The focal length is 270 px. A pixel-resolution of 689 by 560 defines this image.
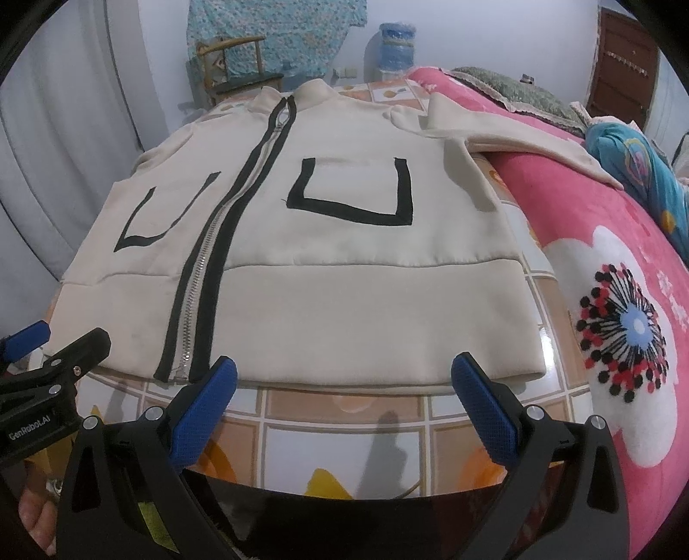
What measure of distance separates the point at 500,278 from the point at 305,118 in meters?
0.395

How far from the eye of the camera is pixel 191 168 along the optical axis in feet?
1.033

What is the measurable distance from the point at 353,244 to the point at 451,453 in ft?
0.546

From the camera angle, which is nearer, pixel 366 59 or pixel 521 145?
pixel 521 145

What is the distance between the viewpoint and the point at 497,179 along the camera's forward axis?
0.261 meters

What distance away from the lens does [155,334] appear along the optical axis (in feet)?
0.535

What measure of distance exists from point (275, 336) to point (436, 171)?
0.776 feet

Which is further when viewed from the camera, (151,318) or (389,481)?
(151,318)

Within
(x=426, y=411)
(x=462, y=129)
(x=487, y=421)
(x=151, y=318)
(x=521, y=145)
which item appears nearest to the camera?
(x=487, y=421)

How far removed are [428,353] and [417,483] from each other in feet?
0.265

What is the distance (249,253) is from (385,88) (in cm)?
57.9

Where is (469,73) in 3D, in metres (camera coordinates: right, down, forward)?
(0.367, -0.603, 0.511)

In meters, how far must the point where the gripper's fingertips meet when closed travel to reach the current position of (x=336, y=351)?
0.031

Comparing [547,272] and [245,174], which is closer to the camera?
[547,272]

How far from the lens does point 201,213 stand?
24.0cm

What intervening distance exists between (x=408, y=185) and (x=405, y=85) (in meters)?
0.479

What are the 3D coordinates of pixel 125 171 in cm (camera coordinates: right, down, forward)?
(-135.5, -72.4, 115.9)

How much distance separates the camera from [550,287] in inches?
6.63

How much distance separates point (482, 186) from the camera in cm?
21.4

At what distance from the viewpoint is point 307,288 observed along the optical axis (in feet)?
0.620

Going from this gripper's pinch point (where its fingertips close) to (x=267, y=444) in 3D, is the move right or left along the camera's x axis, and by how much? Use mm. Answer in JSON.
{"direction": "left", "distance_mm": 45}

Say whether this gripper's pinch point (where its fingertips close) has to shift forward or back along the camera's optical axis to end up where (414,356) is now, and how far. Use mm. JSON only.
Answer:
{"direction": "forward", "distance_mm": 25}

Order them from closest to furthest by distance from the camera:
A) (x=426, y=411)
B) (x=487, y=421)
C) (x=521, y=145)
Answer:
(x=487, y=421) < (x=426, y=411) < (x=521, y=145)

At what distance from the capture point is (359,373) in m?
0.152

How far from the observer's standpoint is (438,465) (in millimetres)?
120

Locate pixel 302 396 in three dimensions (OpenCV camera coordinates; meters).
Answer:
(-0.023, 0.067, 0.152)

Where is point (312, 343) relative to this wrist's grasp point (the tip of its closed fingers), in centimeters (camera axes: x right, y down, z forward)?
(-1.8, 0.0, 3.3)
